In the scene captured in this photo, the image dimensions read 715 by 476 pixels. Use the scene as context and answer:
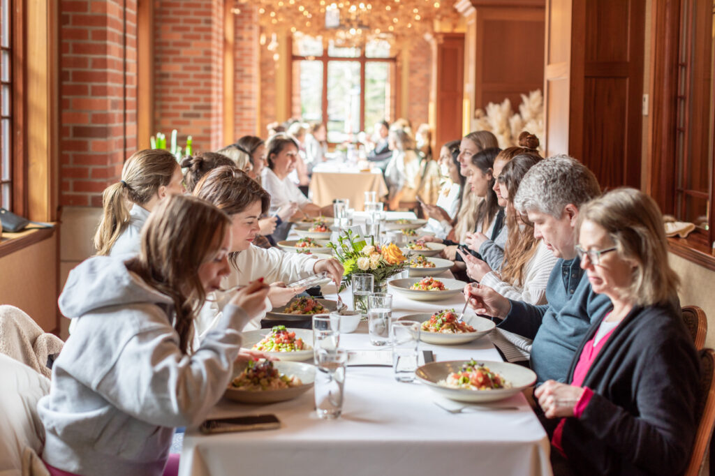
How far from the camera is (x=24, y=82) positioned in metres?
4.39

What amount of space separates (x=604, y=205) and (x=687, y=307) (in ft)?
2.10

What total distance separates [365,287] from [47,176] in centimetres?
266

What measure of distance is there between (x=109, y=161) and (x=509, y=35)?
19.3ft

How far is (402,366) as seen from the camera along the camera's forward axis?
2006mm

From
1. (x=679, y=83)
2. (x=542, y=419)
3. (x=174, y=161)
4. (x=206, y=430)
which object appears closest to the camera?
(x=206, y=430)

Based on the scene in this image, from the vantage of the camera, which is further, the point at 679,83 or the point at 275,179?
the point at 275,179

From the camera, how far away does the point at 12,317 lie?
2129 mm

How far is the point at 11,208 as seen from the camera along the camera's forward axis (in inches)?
175

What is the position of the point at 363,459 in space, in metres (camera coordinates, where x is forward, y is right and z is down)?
(1.61, 0.01, 0.45)

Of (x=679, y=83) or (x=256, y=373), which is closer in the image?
(x=256, y=373)

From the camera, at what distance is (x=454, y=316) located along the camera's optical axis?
240 centimetres

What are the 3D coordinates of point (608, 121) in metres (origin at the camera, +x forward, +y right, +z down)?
(5.44, 1.73, -0.80)

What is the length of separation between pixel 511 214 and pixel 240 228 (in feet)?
3.83

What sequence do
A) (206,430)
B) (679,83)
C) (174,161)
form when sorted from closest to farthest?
(206,430), (174,161), (679,83)

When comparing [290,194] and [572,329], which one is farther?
[290,194]

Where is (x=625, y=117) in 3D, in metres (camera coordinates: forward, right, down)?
(5.41, 1.83, -0.82)

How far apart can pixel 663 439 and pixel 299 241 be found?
8.94ft

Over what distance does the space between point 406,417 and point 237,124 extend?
1121 centimetres

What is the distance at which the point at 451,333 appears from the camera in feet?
7.61

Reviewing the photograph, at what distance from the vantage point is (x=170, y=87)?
8445mm

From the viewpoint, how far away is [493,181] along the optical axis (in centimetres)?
425

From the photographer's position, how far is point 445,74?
1476cm
